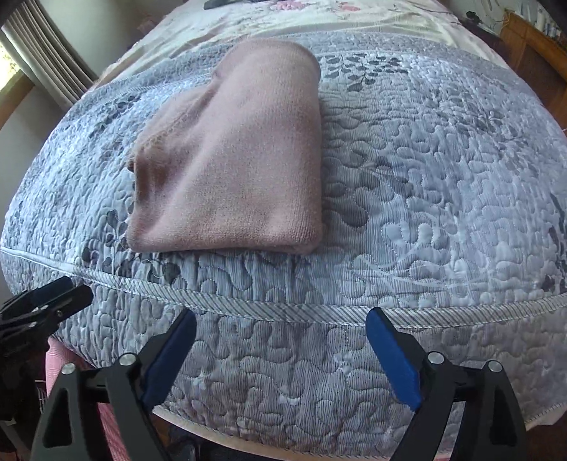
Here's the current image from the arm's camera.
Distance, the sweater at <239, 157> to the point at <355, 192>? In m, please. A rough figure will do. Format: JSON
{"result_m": 0.11}
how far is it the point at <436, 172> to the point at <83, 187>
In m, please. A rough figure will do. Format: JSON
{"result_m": 0.56}
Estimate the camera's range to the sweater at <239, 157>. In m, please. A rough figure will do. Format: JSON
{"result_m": 0.21}
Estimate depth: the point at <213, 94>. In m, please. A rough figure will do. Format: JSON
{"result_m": 0.26}
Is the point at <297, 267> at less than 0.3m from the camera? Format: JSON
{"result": true}
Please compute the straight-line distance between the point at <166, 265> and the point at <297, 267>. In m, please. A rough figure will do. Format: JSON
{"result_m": 0.14}
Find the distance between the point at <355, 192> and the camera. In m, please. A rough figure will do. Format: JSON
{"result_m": 0.22}
